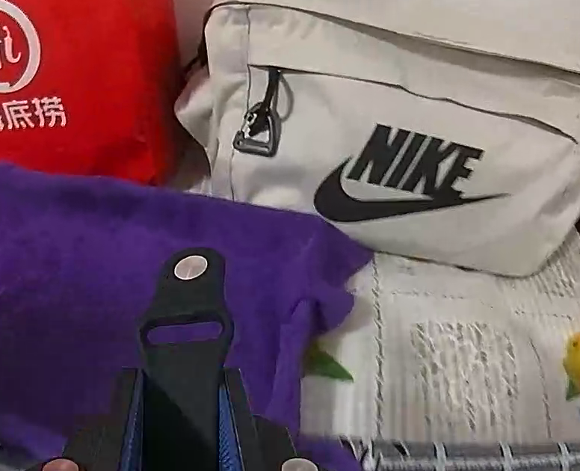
<question>Guess how far the surface at <461, 289> is from the lens. A rough figure will do.</question>
<answer>337 millimeters</answer>
<question>What's the 3D distance the surface at <105, 105> to the surface at <395, 69>? A rough figure will do.</question>
<answer>214 millimeters</answer>
<question>Give an estimate of the distance between the surface at <314, 384> and the surface at <220, 75>. A rough figure will do.</question>
<answer>229 millimeters</answer>
<question>The surface at <395, 69> is how far from the camera? A rough figure will do.</question>
<answer>298 millimeters</answer>
